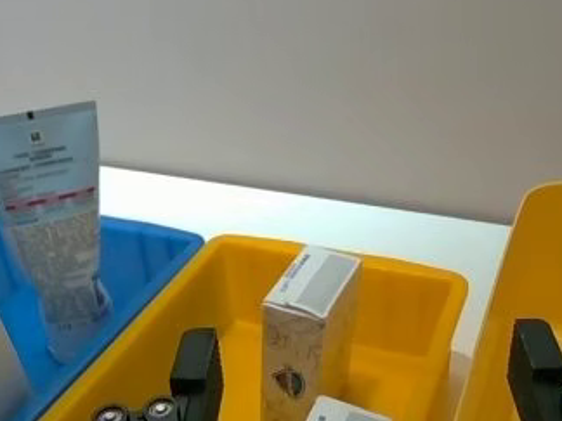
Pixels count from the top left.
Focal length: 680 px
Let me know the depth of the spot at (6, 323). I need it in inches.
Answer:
Depth: 19.8 inches.
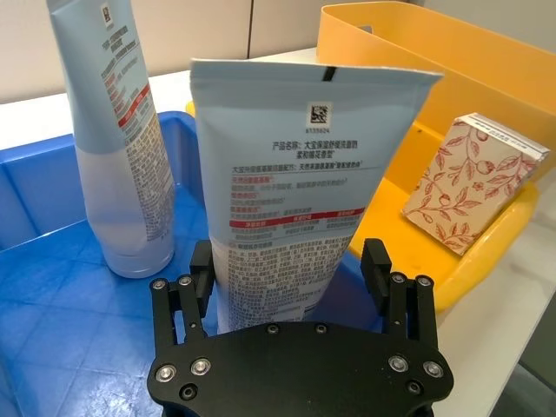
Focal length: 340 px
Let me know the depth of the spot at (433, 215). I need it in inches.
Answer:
Depth: 11.6 inches.
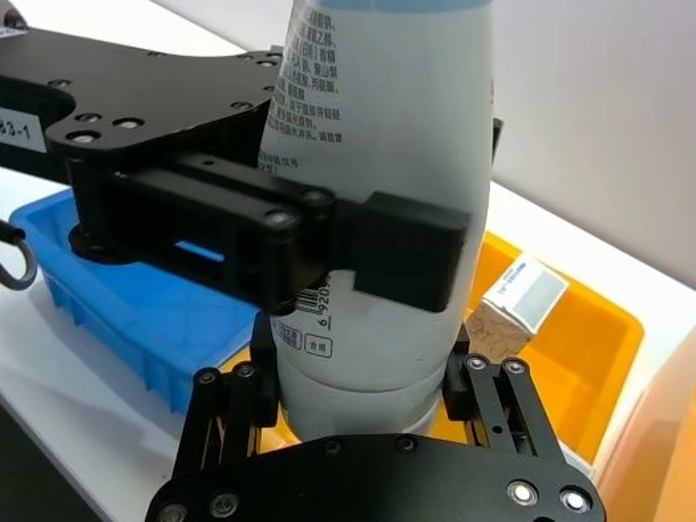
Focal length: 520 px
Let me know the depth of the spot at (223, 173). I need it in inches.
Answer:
Depth: 3.8 inches.
